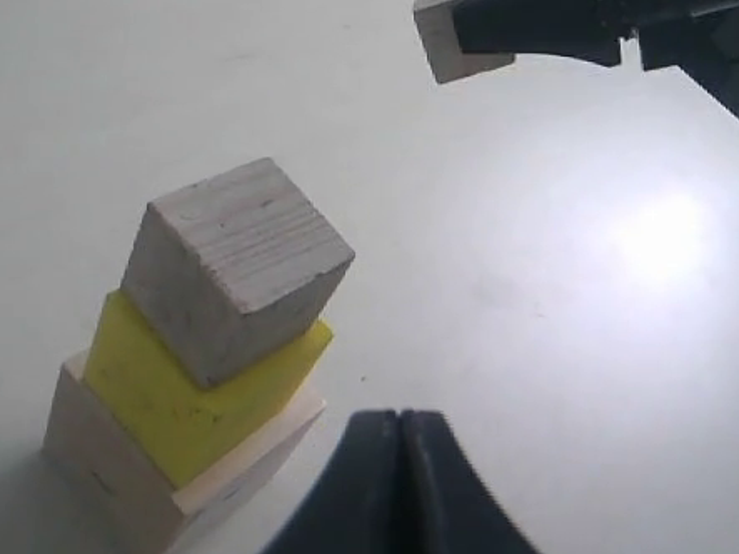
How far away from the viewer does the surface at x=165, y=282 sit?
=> The estimated depth of the surface at x=165, y=282 from the camera is 268 millimetres.
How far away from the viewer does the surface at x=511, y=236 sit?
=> The estimated depth of the surface at x=511, y=236 from the camera is 600 millimetres.
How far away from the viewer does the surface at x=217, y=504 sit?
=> The estimated depth of the surface at x=217, y=504 from the camera is 348 millimetres.
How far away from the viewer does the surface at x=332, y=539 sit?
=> The estimated depth of the surface at x=332, y=539 from the camera is 82 millimetres.
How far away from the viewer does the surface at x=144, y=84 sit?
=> The estimated depth of the surface at x=144, y=84 from the camera is 550 millimetres.
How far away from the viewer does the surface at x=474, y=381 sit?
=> The estimated depth of the surface at x=474, y=381 from the camera is 508 millimetres.
